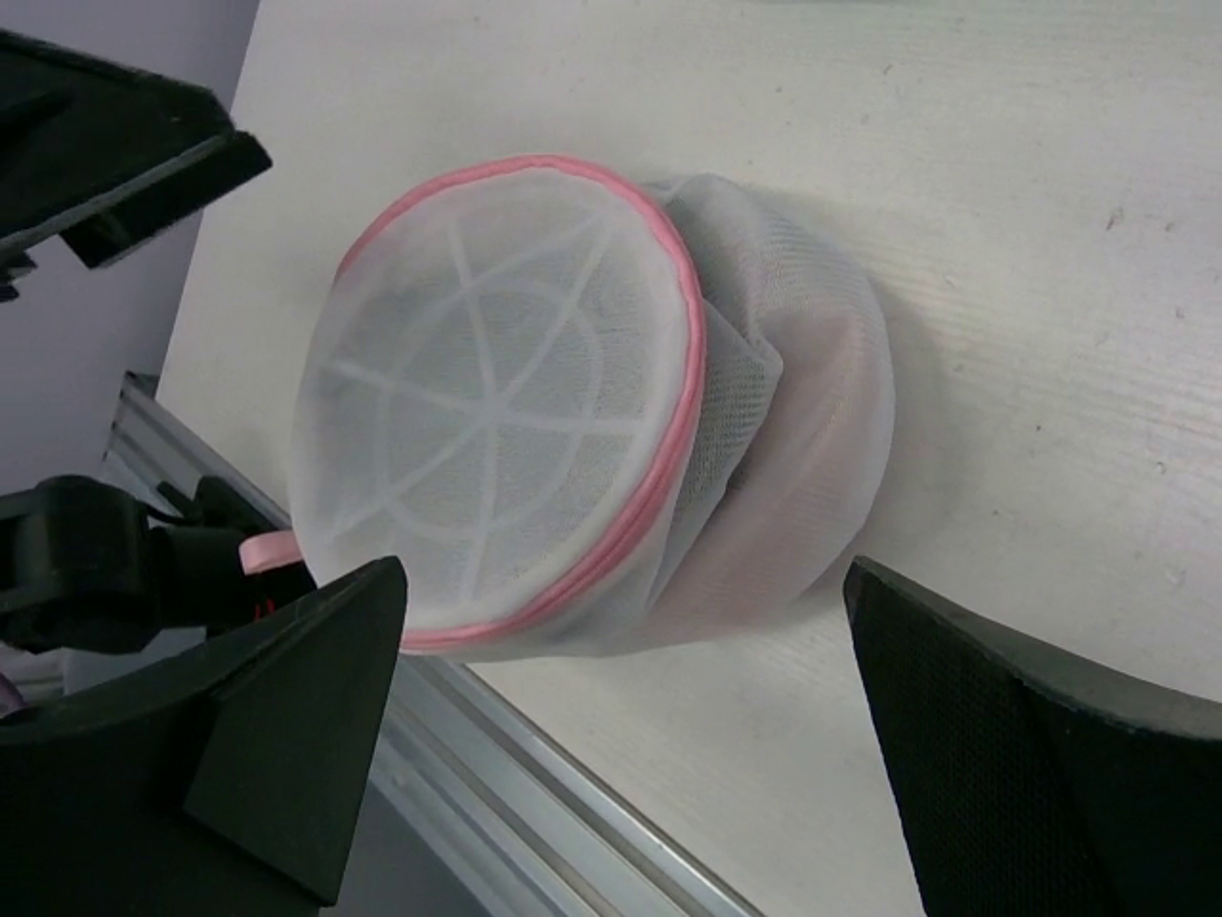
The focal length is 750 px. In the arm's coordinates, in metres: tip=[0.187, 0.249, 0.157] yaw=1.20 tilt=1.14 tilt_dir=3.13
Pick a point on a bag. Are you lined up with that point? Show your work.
Bag: pixel (629, 575)
Going straight down, the gripper lands at: (874, 569)
Error right in the picture ≈ -0.033 m
Error up in the picture ≈ -0.003 m
Picture right, in the arm's axes = (cos(yaw), sin(yaw)) = (cos(1.20), sin(1.20)) = (0.362, 0.932)
Picture up, in the arm's axes = (-sin(yaw), cos(yaw)) = (-0.932, 0.362)
Move = error right × picture right + error up × picture up = -0.033 × (0.362, 0.932) + (-0.003) × (-0.932, 0.362) = (-0.009, -0.032) m
Target = tip + move = (0.187, 0.249) + (-0.009, -0.032) = (0.178, 0.217) m
Distance to move = √((-0.009)² + (-0.032)²) = 0.033 m
Lined up (within 0.02 m)? 0.033 ≥ 0.02, so no
